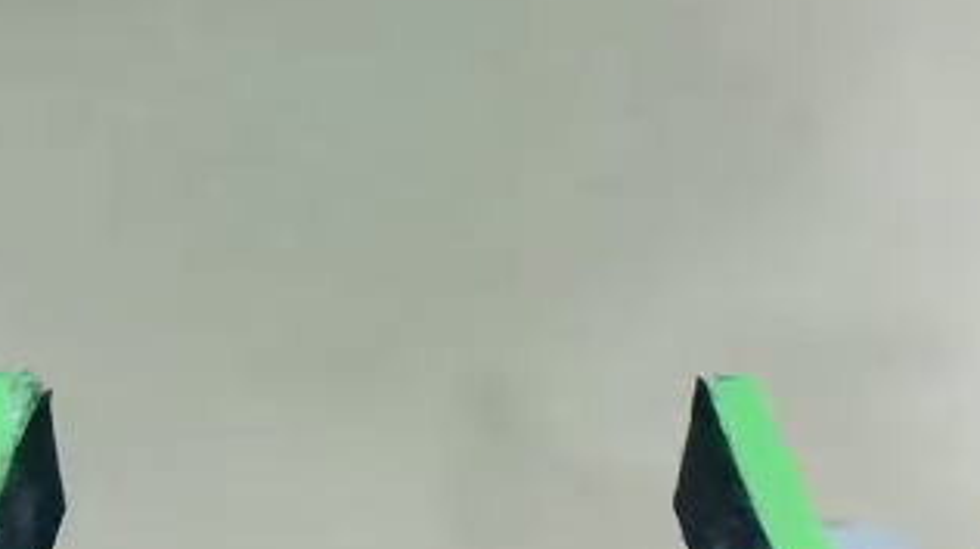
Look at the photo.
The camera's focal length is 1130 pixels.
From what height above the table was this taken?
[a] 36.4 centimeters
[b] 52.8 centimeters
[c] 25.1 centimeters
a
